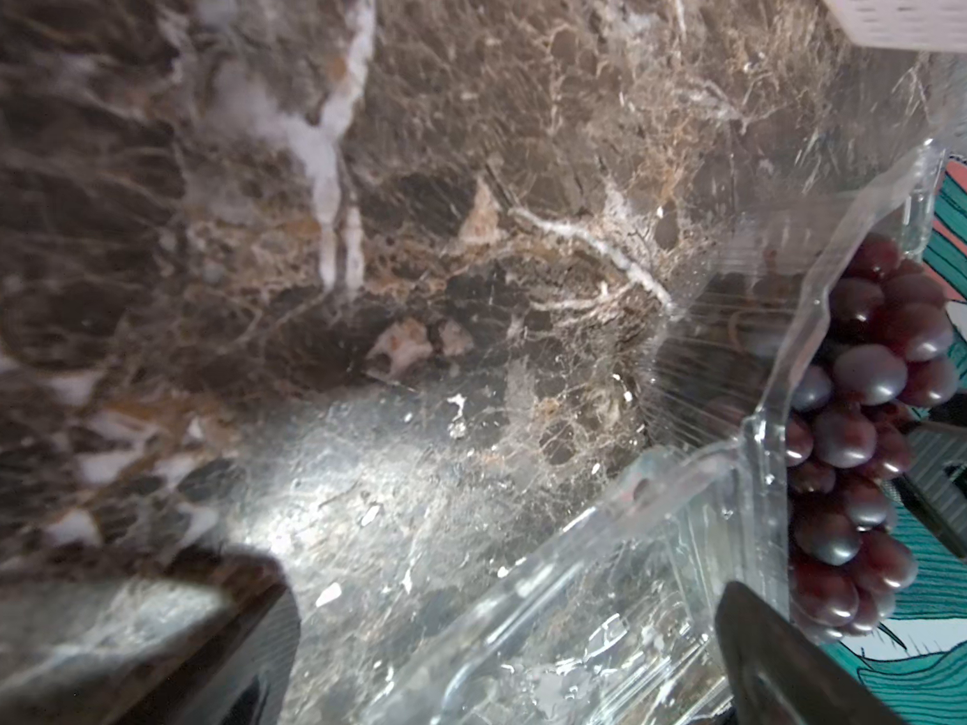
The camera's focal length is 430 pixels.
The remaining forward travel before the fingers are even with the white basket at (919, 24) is 150 millimetres.
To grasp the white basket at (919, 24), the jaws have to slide right.
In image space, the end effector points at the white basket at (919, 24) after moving up.
